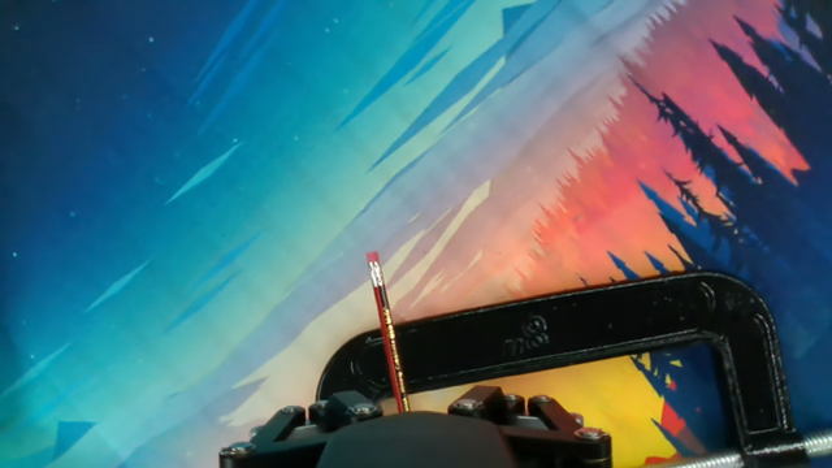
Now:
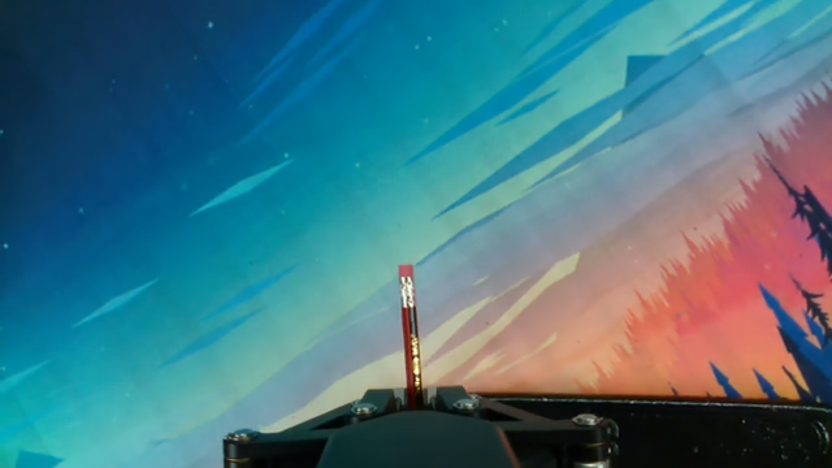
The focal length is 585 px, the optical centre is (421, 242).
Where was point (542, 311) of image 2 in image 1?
[467, 233]
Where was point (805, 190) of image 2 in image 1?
[663, 96]
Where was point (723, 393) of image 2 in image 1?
[623, 275]
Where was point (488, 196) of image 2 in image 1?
[407, 146]
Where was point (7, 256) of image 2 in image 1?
[16, 262]
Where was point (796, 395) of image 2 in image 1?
[682, 267]
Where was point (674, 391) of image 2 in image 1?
[583, 281]
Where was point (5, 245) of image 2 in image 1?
[14, 253]
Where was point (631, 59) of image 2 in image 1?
[505, 11]
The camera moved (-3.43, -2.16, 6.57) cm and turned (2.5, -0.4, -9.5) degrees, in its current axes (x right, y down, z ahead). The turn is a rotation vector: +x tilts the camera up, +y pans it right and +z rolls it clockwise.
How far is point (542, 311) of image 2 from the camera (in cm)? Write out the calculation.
Match in image 1: (467, 233)
Lens distortion: small
Without the rotation = (467, 233) rotated by (-2.5, 0.4, 9.5) degrees = (470, 266)
Disparity in x = 470 - 542 = -72 px
Pixels from centre = 470 - 421 = 49 px
Depth = (focal length * move right - pixels from centre * move ahead) / disparity = (585 * (-3.43) - 49 * 6.57) / (-72) = (-2006.55 - 321.93) / (-72) = -2328.48 / (-72) = 32.3 cm
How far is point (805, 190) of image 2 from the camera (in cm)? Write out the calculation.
Match in image 1: (663, 96)
Lens distortion: small
Without the rotation = (663, 96) rotated by (-2.5, 0.4, 9.5) degrees = (684, 164)
Disparity in x = 684 - 805 = -121 px
Pixels from centre = 684 - 421 = 263 px
Depth = (focal length * move right - pixels from centre * move ahead) / disparity = (585 * (-3.43) - 263 * 6.57) / (-121) = (-2006.55 - 1727.91) / (-121) = -3734.46 / (-121) = 30.9 cm
